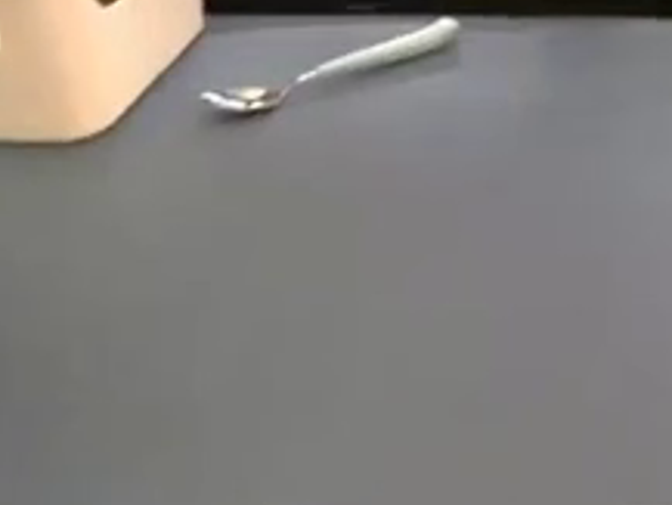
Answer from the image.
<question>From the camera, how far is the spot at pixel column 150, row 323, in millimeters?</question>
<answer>roughly 382 millimeters</answer>
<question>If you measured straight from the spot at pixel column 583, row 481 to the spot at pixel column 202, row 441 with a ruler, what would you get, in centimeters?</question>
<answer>roughly 12.1 centimeters</answer>
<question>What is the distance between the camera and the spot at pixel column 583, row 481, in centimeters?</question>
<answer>roughly 28.8 centimeters</answer>
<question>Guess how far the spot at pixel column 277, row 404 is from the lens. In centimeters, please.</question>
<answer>roughly 33.4 centimeters</answer>
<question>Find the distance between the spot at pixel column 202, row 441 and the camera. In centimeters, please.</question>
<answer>roughly 32.1 centimeters</answer>
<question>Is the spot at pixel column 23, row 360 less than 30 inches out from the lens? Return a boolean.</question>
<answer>true</answer>
